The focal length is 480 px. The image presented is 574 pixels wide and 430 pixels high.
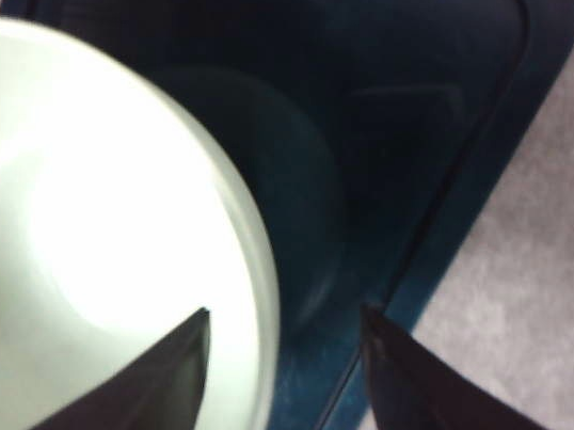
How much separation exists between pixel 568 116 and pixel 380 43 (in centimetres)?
5.2

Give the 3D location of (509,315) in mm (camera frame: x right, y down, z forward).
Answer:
(64, 29, 140)

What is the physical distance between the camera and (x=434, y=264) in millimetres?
138

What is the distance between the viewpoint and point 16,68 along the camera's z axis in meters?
0.128

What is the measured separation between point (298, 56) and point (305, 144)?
0.081ft

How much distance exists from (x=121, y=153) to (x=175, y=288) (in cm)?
4.6

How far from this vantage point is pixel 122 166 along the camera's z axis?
0.499ft

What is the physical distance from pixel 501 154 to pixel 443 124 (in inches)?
0.67

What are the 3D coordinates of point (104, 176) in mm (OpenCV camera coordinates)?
(-59, -12, 154)

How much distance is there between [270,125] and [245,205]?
4.5cm

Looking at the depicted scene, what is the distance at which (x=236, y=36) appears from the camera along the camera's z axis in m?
0.138

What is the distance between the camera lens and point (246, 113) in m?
0.142

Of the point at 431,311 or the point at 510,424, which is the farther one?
the point at 431,311

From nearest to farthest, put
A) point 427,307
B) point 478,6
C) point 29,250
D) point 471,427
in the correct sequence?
point 471,427 → point 478,6 → point 427,307 → point 29,250

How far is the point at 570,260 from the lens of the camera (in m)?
0.133

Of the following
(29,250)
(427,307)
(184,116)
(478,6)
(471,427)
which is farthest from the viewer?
(29,250)

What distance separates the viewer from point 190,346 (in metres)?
0.103

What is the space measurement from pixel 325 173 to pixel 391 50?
38 mm

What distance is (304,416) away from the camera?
15.7cm

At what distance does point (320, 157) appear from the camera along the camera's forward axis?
139mm

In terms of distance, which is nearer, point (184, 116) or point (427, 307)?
point (184, 116)

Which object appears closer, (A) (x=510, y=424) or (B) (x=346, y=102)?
(A) (x=510, y=424)

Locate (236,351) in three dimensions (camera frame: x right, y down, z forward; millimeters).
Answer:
(-15, 41, 144)
